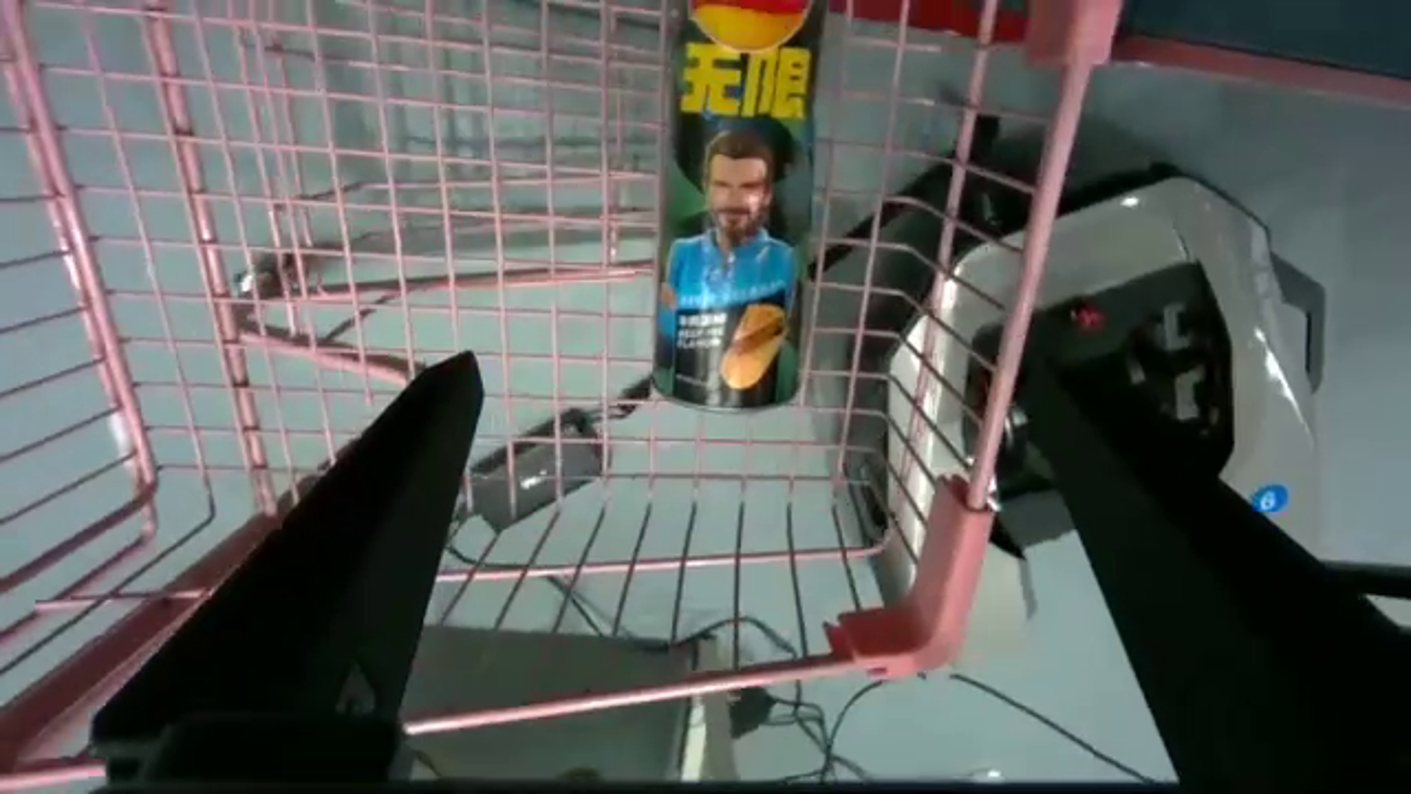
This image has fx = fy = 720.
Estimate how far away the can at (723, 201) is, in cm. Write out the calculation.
Actual size ~ 5.7 cm
Endpoints: (665, 197), (812, 207)
Size in pixels = sqrt((812 - 665)**2 + (207 - 197)**2) = 147 px
Depth = focal length * actual size / size in pixels = 720 * 5.7 / 147 = 27.9 cm
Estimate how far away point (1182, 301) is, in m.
0.816
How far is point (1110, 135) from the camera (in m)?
0.797
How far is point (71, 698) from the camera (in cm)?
30.4
